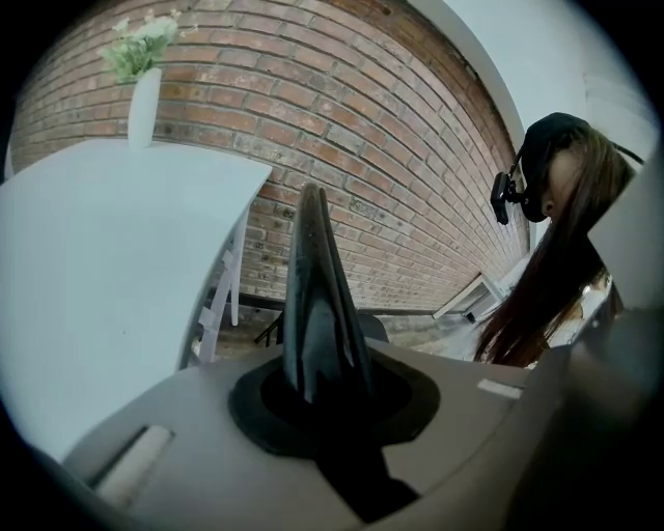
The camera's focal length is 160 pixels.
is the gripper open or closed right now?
looks closed
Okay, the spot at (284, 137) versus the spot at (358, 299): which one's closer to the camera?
the spot at (284, 137)
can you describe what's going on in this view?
it's a fisheye view of a room with a brick wall, and a white table on the left with a white vase of flowers on it. a person with long hair, a black cap and a head-mounted device is on the right. the black gripper is in the middle, in front of the wall.
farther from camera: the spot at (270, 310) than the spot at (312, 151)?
yes
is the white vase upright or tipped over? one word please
upright
